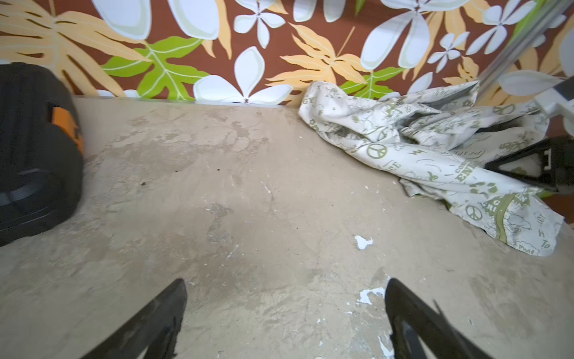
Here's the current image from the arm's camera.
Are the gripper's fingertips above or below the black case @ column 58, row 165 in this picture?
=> below
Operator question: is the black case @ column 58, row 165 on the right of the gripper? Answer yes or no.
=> no
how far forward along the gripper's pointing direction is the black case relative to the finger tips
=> about 144 millimetres
